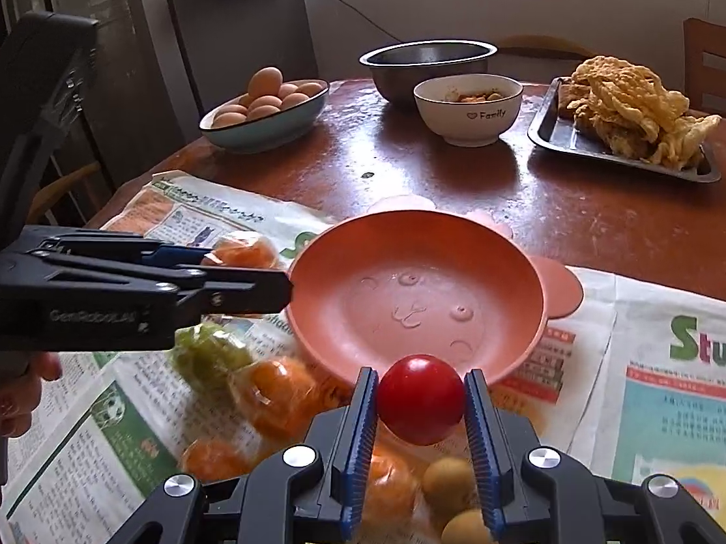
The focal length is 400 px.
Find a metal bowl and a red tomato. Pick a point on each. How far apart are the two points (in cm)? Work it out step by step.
Metal bowl: pixel (401, 66), depth ≈ 42.9 cm
Red tomato: pixel (419, 393), depth ≈ 10.7 cm
Difference in the image plane ≈ 29.0 cm
Depth difference = 42.9 − 10.7 = 32.2 cm
Distance = √(difference in the image plane² + depth difference²) = √(29.0² + 32.2²) = 43.3 cm
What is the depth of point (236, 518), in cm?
6.1
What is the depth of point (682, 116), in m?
0.339
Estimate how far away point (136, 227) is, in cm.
36.3
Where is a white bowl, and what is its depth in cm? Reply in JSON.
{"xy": [466, 125], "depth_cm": 36.3}
